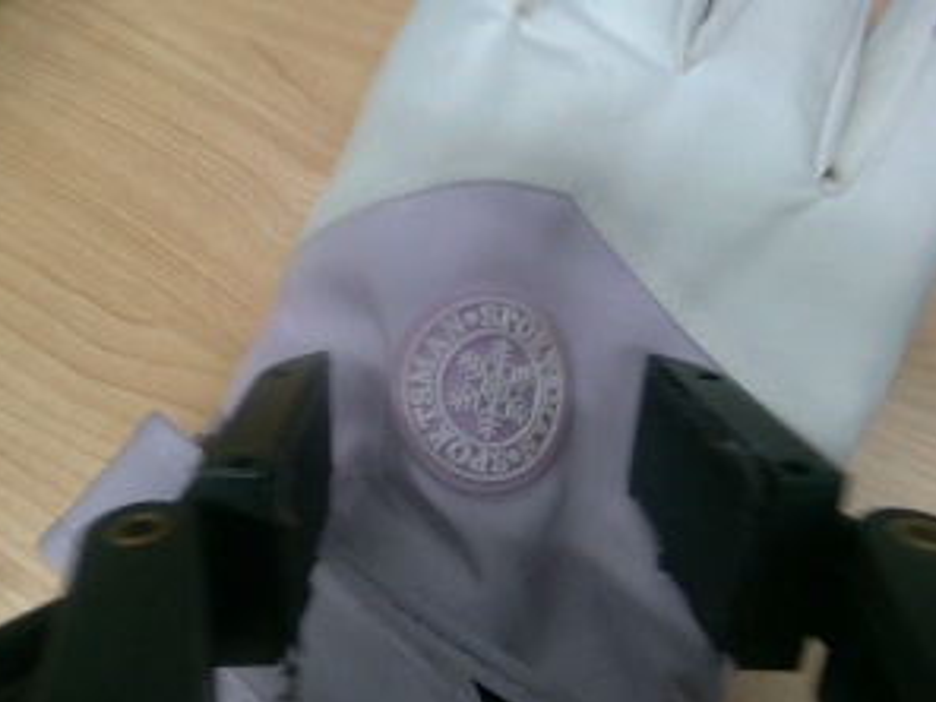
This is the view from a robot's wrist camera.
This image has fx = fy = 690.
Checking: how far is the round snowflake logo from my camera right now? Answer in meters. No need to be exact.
0.11 meters.
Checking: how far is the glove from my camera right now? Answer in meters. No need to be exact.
0.12 meters.
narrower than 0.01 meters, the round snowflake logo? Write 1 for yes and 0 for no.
0
